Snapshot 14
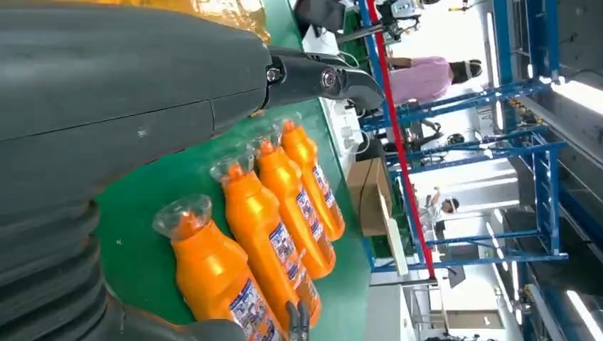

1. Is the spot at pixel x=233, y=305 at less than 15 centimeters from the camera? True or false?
false
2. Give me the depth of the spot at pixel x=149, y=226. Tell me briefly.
Somewhere near 32.9 centimeters.
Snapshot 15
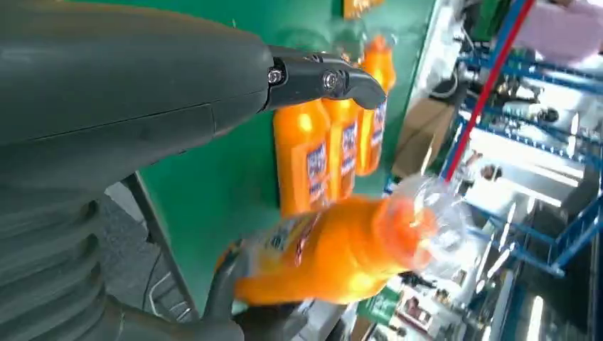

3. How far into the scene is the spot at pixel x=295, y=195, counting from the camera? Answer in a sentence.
That's 45.2 centimeters.
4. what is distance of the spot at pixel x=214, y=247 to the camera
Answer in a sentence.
The spot at pixel x=214, y=247 sits about 41.4 centimeters away.
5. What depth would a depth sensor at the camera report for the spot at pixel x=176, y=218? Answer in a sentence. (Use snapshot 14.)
Its depth is about 32.5 centimeters.
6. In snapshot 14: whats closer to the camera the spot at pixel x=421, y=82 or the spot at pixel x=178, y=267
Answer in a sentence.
The spot at pixel x=178, y=267 is closer.
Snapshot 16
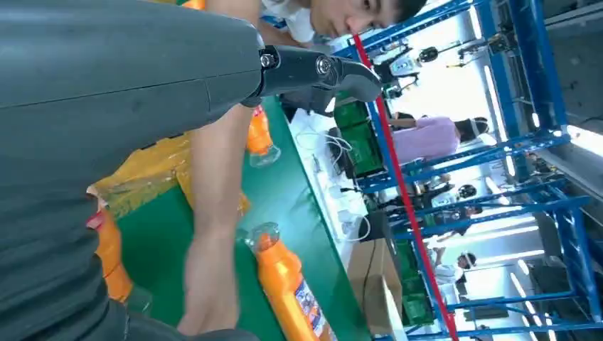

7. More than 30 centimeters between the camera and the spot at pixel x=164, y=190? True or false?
true
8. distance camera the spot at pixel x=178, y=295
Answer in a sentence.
It's roughly 37.8 centimeters from the lens.
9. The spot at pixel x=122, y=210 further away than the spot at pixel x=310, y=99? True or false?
false
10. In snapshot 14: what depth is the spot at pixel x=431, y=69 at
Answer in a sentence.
That's 239.7 centimeters.
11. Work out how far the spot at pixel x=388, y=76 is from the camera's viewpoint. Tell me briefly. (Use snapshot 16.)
Roughly 326.0 centimeters from the viewpoint.
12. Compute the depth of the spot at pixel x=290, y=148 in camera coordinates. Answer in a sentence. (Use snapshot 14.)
It's roughly 61.4 centimeters from the lens.
